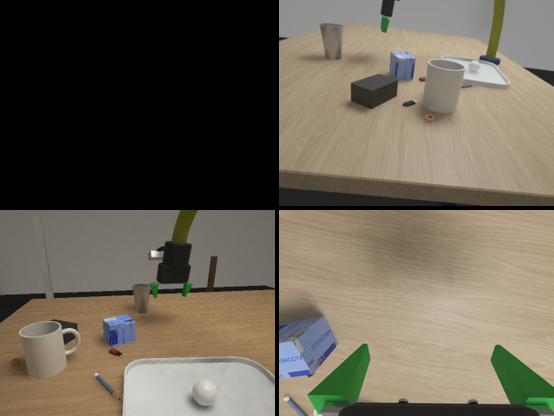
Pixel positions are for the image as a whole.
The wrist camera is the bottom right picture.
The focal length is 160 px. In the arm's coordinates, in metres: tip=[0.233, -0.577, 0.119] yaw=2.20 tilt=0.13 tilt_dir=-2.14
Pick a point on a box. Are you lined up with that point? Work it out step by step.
Box: pixel (304, 346)
Going straight down, the gripper lands at: (429, 305)
Error right in the picture ≈ -0.142 m
Error up in the picture ≈ -0.032 m
Picture right, in the arm's axes = (cos(yaw), sin(yaw)) = (cos(2.20), sin(2.20)) = (-0.589, 0.808)
Picture up, in the arm's axes = (-sin(yaw), cos(yaw)) = (-0.808, -0.589)
Move = error right * picture right + error up * picture up = -0.142 * (-0.589, 0.808) + (-0.032) * (-0.808, -0.589) = (0.109, -0.096) m
New position = tip + move = (0.233, -0.577) + (0.109, -0.096) = (0.342, -0.673) m
Distance to move = sqrt(0.109^2 + (-0.096)^2) = 0.145 m
Lined up (within 0.02 m)? 0.145 >= 0.02, so no
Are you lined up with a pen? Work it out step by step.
Pen: pixel (294, 405)
Going straight down, the gripper lands at: (429, 305)
Error right in the picture ≈ -0.246 m
Error up in the picture ≈ -0.206 m
Picture right, in the arm's axes = (cos(yaw), sin(yaw)) = (cos(2.20), sin(2.20)) = (-0.589, 0.808)
Picture up, in the arm's axes = (-sin(yaw), cos(yaw)) = (-0.808, -0.589)
Move = error right * picture right + error up * picture up = -0.246 * (-0.589, 0.808) + (-0.206) * (-0.808, -0.589) = (0.311, -0.077) m
New position = tip + move = (0.233, -0.577) + (0.311, -0.077) = (0.544, -0.654) m
Distance to move = sqrt(0.311^2 + (-0.077)^2) = 0.320 m
Lined up (within 0.02 m)? 0.320 >= 0.02, so no
